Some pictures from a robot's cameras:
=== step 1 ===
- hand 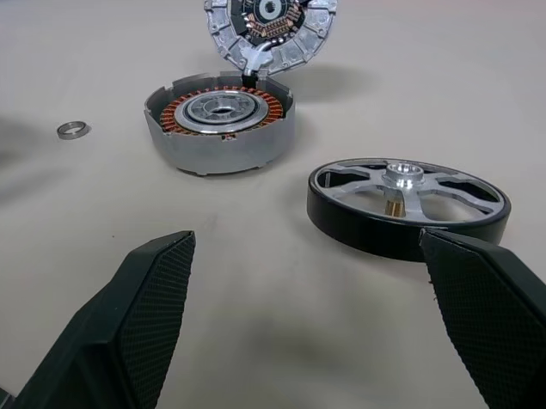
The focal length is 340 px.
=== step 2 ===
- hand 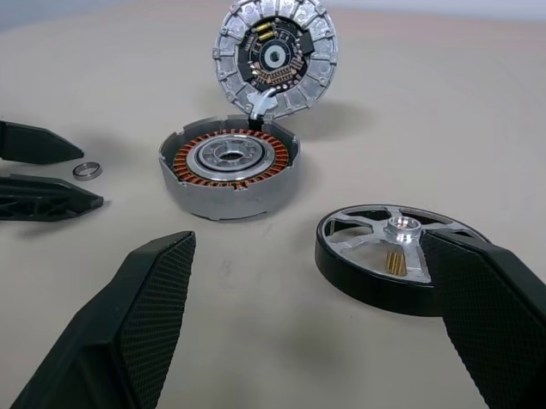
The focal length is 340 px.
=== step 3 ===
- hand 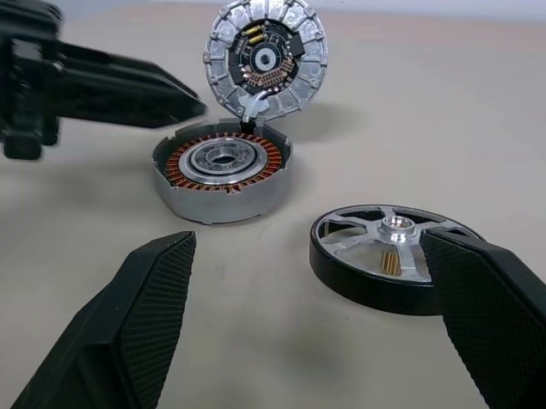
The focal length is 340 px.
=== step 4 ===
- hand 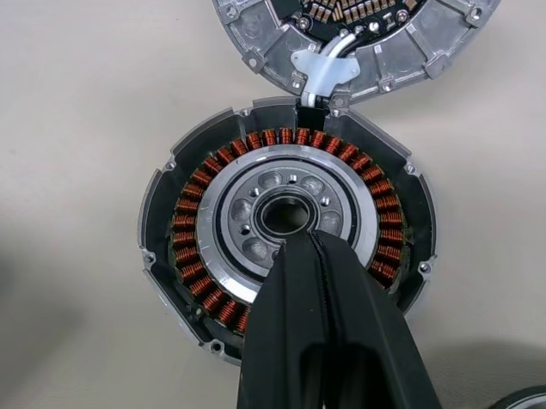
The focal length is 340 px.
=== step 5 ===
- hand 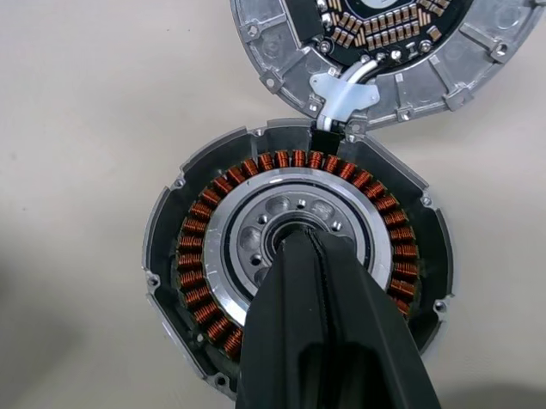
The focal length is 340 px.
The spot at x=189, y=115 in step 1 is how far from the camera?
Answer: 208 mm
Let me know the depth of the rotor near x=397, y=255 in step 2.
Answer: 160 mm
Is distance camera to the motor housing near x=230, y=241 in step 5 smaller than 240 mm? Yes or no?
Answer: yes
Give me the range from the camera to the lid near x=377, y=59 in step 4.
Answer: 122 mm
